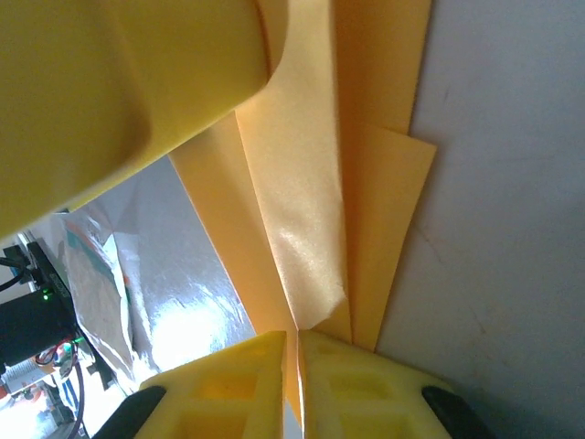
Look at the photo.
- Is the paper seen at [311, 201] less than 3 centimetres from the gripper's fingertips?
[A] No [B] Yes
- [A] No
